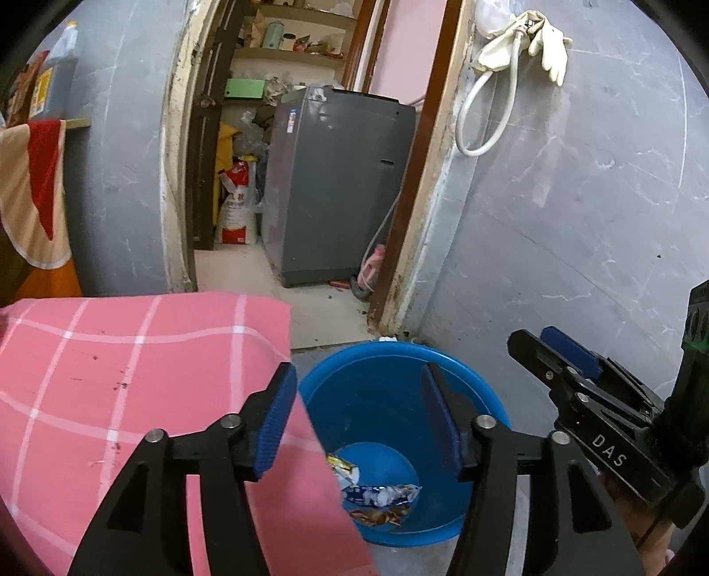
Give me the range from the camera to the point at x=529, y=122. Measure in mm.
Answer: 496 mm
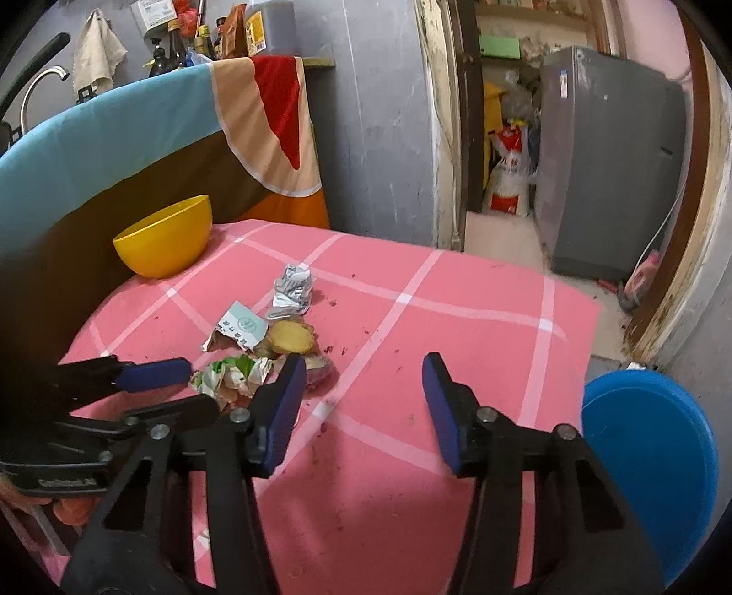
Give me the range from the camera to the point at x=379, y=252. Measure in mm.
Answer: 260 mm
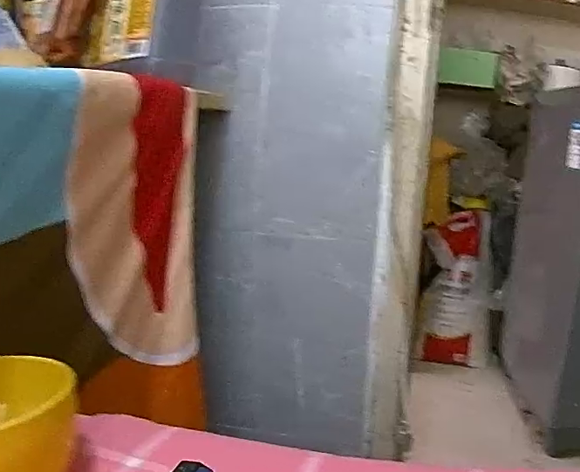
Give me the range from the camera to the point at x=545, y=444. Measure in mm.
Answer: 1049 mm
